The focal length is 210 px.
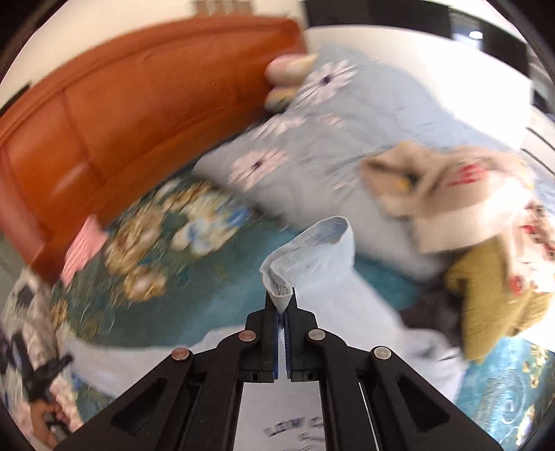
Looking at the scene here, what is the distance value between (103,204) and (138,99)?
1.192ft

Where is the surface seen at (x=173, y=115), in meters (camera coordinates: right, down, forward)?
(-0.365, -0.436, 0.596)

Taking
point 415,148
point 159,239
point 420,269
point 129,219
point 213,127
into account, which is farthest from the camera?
point 213,127

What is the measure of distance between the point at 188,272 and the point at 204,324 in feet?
0.40

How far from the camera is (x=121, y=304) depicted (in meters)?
0.35

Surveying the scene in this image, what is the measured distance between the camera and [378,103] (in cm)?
53.8

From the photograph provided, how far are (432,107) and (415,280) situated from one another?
0.82 m

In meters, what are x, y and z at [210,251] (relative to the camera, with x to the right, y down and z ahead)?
(-0.134, 0.026, 0.419)

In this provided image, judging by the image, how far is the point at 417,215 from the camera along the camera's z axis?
25.7cm

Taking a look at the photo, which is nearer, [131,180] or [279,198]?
[279,198]

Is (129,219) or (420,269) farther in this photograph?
(129,219)

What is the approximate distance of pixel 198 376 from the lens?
61mm

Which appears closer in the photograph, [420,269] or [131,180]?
[420,269]

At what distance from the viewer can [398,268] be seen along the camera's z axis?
294 millimetres

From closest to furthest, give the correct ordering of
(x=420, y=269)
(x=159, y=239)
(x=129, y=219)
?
(x=420, y=269) < (x=159, y=239) < (x=129, y=219)

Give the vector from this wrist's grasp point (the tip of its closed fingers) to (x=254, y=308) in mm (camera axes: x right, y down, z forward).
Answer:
(-36, 73, 191)

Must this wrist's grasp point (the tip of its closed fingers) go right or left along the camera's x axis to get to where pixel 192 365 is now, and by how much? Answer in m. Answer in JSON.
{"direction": "left", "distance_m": 0.031}

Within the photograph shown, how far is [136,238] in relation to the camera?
0.48m

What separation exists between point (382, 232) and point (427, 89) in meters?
0.94

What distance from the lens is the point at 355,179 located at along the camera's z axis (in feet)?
1.34

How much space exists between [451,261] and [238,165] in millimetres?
465

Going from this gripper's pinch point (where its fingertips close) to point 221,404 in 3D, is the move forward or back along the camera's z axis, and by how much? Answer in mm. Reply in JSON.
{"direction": "back", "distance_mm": 85}

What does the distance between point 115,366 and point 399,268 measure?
52.6cm

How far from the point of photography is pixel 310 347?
0.07m

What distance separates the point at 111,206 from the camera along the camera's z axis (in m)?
0.55

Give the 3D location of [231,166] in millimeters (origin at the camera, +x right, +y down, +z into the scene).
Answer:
(-108, -172, 479)

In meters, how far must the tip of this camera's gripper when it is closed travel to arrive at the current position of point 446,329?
0.23
